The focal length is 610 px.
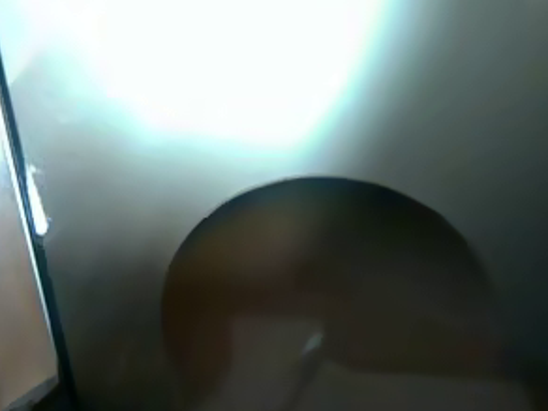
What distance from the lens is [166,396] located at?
8.2 centimetres

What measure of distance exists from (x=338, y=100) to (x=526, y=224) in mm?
26

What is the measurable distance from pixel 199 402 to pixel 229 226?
0.025m

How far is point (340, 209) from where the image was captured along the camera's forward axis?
0.230ft

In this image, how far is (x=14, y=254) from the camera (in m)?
0.208

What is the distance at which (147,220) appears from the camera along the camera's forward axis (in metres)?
0.074

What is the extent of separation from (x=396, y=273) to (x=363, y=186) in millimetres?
12

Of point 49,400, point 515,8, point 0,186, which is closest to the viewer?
point 515,8

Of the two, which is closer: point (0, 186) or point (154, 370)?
point (154, 370)

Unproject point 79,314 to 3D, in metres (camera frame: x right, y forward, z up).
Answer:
(-0.024, 0.080, -0.014)

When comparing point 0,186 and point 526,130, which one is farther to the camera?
point 0,186

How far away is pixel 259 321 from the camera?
77mm

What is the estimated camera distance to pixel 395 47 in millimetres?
62

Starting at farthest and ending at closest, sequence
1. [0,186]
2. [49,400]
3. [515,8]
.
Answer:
[0,186]
[49,400]
[515,8]

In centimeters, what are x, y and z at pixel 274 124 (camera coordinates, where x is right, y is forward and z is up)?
(0.0, 6.7, 0.9)

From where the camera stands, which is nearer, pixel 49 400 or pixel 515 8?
pixel 515 8

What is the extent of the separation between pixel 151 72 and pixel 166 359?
0.036 meters

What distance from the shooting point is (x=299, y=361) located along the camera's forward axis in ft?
0.255

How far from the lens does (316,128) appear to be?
0.220ft

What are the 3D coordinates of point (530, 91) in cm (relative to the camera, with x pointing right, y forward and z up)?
(2.7, 6.2, 1.2)

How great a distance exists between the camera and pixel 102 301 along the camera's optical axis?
79 mm

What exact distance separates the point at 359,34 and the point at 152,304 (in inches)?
1.62
